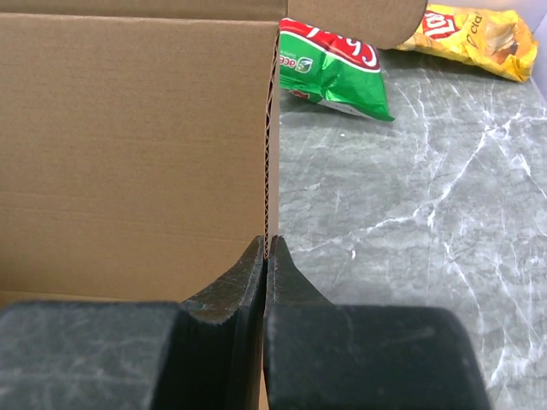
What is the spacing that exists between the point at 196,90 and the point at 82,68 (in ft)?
0.16

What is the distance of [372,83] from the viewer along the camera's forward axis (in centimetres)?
36.9

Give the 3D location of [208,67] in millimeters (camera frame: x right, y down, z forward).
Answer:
(-27, -52, 128)

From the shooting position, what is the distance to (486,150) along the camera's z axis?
0.39 meters

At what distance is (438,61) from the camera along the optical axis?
0.48 m

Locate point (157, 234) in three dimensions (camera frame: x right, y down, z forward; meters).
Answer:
(-0.070, 0.018, 0.191)

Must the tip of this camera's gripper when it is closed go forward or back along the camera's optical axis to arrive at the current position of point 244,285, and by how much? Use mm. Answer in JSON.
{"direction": "back", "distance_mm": 59}

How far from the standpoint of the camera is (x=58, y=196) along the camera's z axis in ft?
0.60

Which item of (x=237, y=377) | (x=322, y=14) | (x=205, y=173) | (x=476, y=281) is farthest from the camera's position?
(x=476, y=281)

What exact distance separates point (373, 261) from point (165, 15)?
0.26 m

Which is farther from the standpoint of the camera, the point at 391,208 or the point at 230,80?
the point at 391,208

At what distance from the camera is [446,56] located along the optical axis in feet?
1.42

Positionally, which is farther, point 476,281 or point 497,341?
point 476,281

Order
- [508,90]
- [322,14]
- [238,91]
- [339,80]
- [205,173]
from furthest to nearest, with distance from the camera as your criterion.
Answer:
1. [508,90]
2. [339,80]
3. [205,173]
4. [238,91]
5. [322,14]

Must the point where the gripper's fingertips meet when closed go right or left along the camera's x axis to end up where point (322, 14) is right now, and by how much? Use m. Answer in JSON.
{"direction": "right", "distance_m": 0.019}

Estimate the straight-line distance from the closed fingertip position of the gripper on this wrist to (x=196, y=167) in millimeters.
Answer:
50

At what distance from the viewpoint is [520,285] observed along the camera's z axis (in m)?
0.30

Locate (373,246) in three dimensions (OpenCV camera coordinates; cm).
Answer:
(8.8, 4.1, 31.9)

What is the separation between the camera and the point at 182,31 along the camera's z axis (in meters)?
0.12

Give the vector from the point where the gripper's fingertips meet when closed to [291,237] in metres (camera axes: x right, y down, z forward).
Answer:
(0.017, 0.014, 0.174)

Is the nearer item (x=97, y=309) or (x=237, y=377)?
(x=97, y=309)

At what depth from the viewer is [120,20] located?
0.398 ft

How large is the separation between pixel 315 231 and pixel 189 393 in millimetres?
291

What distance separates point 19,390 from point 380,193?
0.35 meters

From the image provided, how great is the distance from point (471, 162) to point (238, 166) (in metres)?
0.32

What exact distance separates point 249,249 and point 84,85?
3.87 inches

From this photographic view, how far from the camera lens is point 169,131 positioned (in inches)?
5.82
